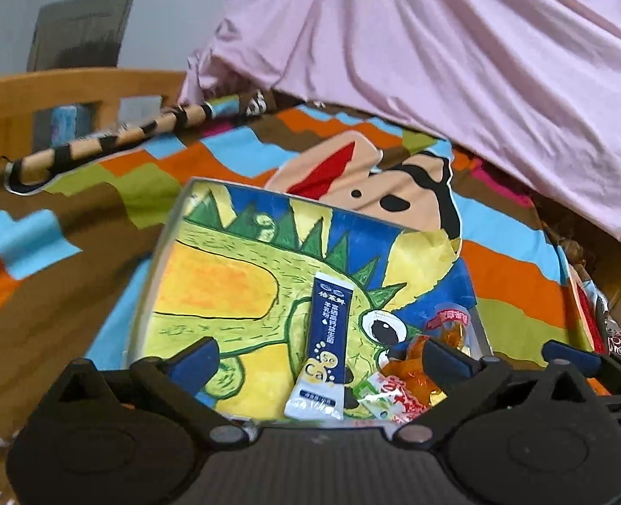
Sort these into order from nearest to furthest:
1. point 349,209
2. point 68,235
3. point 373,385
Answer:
point 68,235, point 373,385, point 349,209

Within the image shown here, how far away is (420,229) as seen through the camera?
0.437m

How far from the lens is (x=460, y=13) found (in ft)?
1.656

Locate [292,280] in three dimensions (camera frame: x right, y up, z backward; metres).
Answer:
(-0.019, -0.029, -0.336)

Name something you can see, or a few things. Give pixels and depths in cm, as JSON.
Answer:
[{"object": "striped cartoon bedspread", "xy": [514, 274], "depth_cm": 41.9}, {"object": "bright dinosaur drawing", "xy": [241, 290], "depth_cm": 30.7}, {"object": "dark blue stick sachet", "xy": [328, 334], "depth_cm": 28.1}]

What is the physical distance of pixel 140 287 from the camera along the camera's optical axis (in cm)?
24.1

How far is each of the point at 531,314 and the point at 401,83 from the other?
501 mm

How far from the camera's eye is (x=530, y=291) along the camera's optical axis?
0.406m

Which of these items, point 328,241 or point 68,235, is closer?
point 68,235

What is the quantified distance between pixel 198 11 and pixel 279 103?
0.621m

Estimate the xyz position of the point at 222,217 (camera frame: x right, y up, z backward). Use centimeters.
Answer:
(-10.0, 4.0, -35.7)

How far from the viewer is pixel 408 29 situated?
1.893ft

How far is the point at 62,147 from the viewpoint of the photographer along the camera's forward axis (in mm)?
291

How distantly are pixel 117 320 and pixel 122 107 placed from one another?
47.7 centimetres

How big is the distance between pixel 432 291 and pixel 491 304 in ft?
0.308

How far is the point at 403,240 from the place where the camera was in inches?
16.37

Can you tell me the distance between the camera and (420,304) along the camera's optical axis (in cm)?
37.2

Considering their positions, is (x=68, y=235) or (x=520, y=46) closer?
(x=68, y=235)
